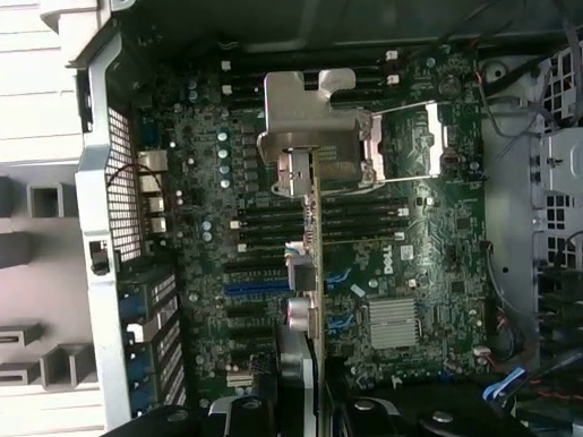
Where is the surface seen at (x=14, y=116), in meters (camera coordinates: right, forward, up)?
(-0.258, 0.407, 0.095)

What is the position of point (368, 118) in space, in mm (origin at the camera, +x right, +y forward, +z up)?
(67, 400, 88)

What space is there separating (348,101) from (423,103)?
0.228 ft

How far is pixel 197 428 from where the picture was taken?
0.095m

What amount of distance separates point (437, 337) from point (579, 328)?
113 mm

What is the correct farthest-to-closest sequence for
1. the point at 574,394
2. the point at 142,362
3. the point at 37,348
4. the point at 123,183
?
the point at 37,348 > the point at 574,394 > the point at 123,183 > the point at 142,362

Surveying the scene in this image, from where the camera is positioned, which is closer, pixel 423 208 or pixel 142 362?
pixel 142 362

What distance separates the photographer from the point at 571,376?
351 millimetres

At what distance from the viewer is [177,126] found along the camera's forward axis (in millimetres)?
396

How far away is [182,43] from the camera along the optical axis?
36.1cm

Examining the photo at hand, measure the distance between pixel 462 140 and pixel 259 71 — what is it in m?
0.193

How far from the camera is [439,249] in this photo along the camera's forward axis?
41.3 cm

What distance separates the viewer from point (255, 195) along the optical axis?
1.313 ft

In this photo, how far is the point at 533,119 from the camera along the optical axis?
0.395 meters

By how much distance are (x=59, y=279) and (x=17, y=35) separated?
0.746ft

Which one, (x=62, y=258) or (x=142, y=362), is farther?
(x=62, y=258)

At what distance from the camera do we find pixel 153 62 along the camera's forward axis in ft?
1.118

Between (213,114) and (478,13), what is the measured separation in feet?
0.724

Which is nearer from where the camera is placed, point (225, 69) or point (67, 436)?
point (225, 69)

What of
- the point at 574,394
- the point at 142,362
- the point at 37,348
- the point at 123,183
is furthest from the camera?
the point at 37,348

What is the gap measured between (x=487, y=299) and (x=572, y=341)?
8.0 centimetres

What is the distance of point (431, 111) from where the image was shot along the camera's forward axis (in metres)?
0.362

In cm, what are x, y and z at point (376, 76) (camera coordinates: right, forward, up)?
(7.5, 40.2, 12.5)
